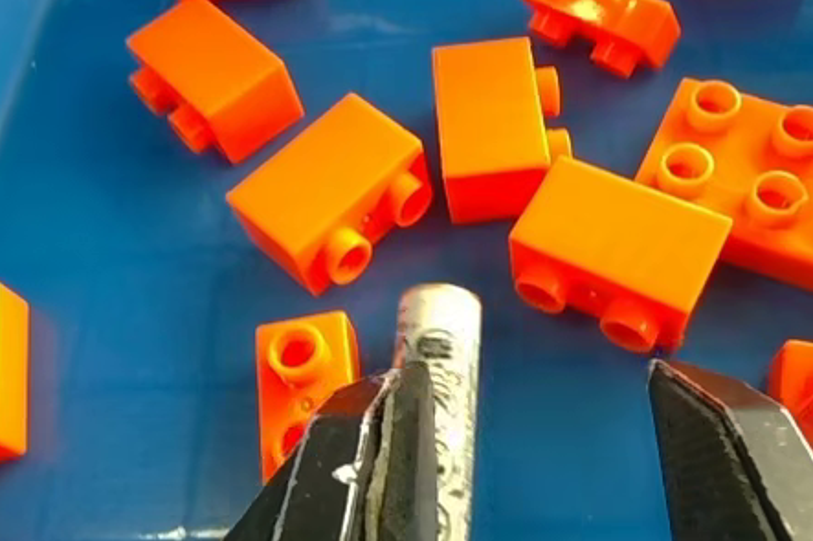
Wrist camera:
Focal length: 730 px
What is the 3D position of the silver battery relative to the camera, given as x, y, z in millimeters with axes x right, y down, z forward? (-3, 3, 107)
